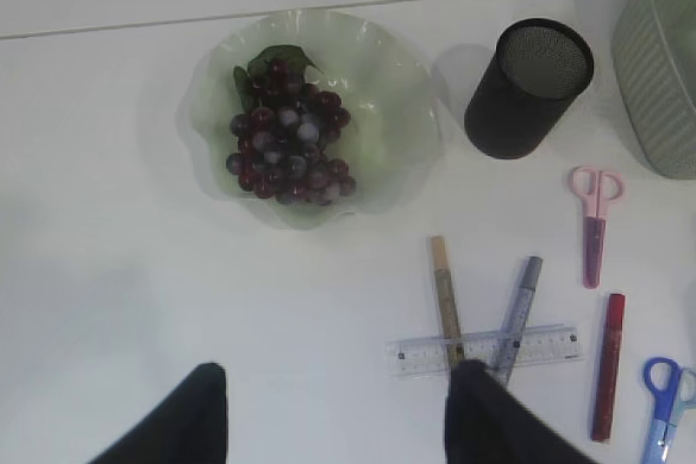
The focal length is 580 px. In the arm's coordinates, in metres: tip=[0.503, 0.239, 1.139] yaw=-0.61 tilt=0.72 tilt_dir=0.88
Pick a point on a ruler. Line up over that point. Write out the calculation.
Ruler: at (412, 357)
Going straight down, the gripper lands at: (297, 444)
Gap right in the image ≈ 0.096 m
Gap up in the image ≈ 0.071 m
Image right, in the arm's axes = (cos(yaw), sin(yaw)) = (cos(-0.61), sin(-0.61)) = (0.820, -0.573)
Image up, in the arm's axes = (-sin(yaw), cos(yaw)) = (0.573, 0.820)
Move = gap right × image right + gap up × image up = 0.096 × (0.820, -0.573) + 0.071 × (0.573, 0.820) = (0.119, 0.003) m
Target = tip + move = (0.503, 0.239) + (0.119, 0.003) = (0.622, 0.242) m
Length of the move = √(0.119² + 0.003²) = 0.119 m
Lined up to begin with (within 0.02 m)? 0.119 ≥ 0.02, so no
